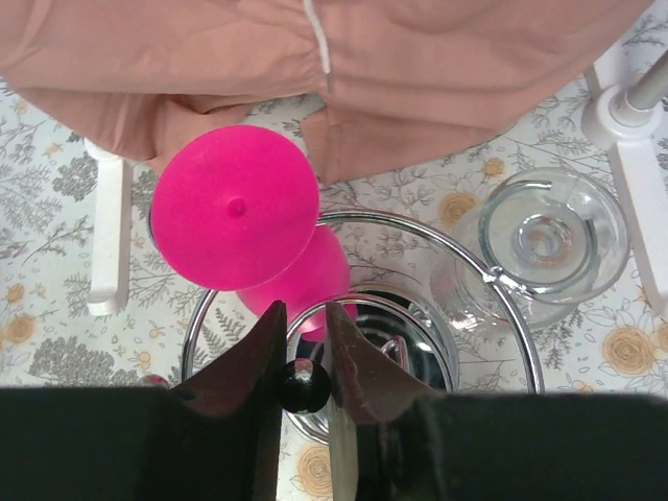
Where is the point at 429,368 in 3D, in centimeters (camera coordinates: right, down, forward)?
(5.3, 6.6, 25.4)

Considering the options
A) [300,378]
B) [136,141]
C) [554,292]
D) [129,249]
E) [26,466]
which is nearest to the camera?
[26,466]

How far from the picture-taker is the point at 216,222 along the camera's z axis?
0.621 ft

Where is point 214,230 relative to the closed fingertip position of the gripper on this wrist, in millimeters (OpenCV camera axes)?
(-41, -29, 39)

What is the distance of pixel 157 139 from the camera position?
0.44m

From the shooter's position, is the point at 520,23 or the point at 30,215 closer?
the point at 520,23

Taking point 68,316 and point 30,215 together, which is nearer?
point 68,316

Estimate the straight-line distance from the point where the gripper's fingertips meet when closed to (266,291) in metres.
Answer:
0.12

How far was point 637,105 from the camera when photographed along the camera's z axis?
0.40 m

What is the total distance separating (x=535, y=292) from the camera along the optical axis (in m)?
0.18

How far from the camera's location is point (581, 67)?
34.8 cm

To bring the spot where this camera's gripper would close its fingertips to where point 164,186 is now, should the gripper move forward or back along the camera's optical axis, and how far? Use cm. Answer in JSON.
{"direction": "forward", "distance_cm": 4.5}

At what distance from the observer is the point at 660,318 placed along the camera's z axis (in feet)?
1.30

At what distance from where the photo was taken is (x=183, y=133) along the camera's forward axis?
43.0cm

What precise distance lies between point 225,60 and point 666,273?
0.39 metres

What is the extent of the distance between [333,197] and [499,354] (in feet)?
0.68

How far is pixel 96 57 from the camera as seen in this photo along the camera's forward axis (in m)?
0.28

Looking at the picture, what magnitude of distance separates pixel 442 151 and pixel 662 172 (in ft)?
0.66

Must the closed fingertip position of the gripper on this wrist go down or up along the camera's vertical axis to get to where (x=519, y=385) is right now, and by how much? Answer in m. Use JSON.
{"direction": "down", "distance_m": 0.095}

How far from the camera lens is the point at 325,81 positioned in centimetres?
37.9

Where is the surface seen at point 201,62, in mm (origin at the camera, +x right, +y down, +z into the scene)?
(-95, -136, 320)

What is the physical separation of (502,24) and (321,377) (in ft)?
0.98

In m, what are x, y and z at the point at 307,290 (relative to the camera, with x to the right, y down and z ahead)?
(-0.017, 0.025, 0.276)

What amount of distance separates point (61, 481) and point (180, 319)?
42.6 centimetres

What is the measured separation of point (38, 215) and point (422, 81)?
41.8cm

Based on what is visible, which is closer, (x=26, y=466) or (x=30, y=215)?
(x=26, y=466)

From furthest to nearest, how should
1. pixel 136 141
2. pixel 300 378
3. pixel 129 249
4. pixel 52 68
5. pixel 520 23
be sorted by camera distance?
1. pixel 129 249
2. pixel 136 141
3. pixel 520 23
4. pixel 52 68
5. pixel 300 378
